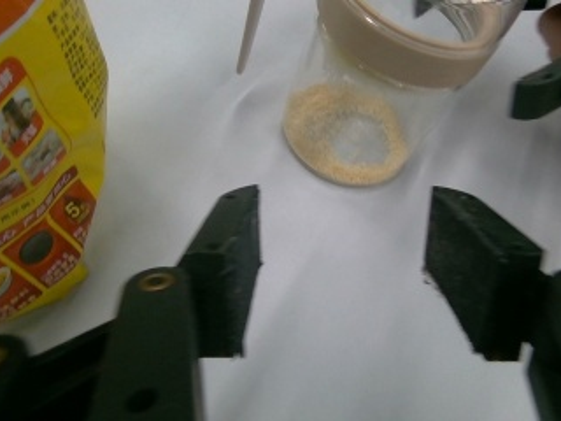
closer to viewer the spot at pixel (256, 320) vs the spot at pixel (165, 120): the spot at pixel (256, 320)
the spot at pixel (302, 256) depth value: 19.0 cm
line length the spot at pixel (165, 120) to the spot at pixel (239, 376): 13.8 cm
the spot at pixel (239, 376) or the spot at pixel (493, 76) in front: the spot at pixel (239, 376)
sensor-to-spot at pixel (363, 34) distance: 14.1 cm
